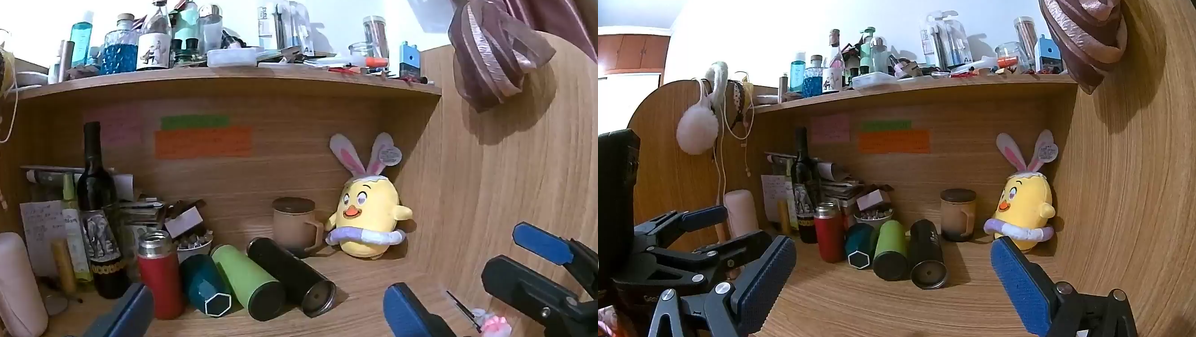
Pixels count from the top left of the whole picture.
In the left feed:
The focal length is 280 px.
Out of the teal cup @ column 204, row 287 and the brown lidded mug @ column 295, row 222, closest to the camera is the teal cup.
Between the cluttered shelf @ column 225, row 73 and the green cup @ column 247, row 280, the object deeper in the scene is the green cup.
Checking the dark wine bottle @ column 99, row 213 against the yellow chick plush @ column 371, row 213, the one with less depth is the dark wine bottle.
The green cup @ column 247, row 280 has a width of 6 centimetres.
